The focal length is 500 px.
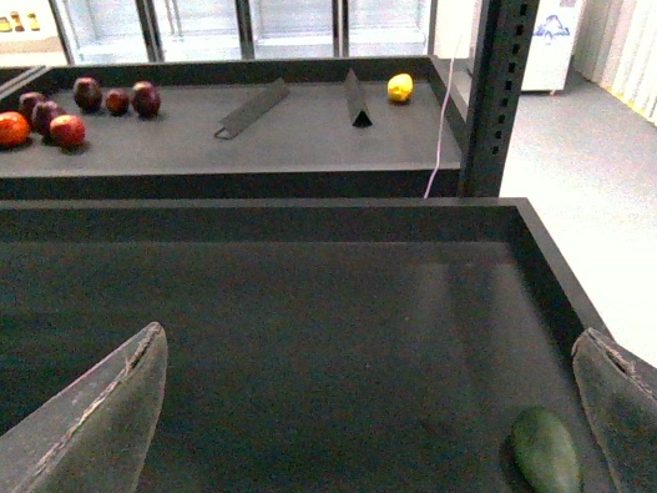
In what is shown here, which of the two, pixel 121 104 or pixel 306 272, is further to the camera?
pixel 121 104

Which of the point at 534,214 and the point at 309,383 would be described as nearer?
the point at 309,383

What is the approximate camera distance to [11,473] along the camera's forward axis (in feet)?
0.205

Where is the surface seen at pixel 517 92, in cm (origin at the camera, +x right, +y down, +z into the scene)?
(28.2, -22.8, 72.9)

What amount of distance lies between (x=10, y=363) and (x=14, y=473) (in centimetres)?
68.0

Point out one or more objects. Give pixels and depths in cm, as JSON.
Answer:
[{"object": "lemon", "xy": [400, 86], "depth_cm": 136.4}, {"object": "green oval fruit", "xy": [547, 457], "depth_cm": 45.6}, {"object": "upright post", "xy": [504, 53], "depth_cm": 68.8}]

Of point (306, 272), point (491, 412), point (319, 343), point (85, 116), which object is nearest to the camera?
point (491, 412)

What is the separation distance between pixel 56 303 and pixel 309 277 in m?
0.370

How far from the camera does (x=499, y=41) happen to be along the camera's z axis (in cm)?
68.0

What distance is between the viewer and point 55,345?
0.652 m

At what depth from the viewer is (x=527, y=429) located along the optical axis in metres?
0.484

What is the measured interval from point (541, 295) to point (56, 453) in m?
0.701

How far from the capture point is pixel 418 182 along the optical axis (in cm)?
90.8

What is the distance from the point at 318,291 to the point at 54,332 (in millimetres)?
366

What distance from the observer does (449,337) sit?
651 mm

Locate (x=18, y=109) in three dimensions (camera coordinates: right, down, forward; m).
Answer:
(-0.873, -0.386, 1.375)

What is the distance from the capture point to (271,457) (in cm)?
51.4

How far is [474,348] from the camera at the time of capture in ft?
2.077
